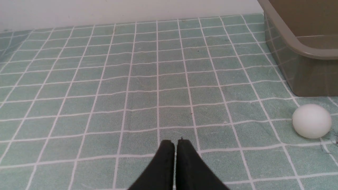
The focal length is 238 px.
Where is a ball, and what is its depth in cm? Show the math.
Pixel: (311, 120)
Edges: (311, 103), (311, 138)
Span in the image = 138 - 103 = 35 px
True span: about 4.0 cm
Distance from the camera = focal length * true span / span in the image = 238 * 4.0 / 35 = 27.2 cm
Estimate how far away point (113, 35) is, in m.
0.510
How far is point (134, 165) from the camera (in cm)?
26.9
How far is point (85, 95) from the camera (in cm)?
36.6
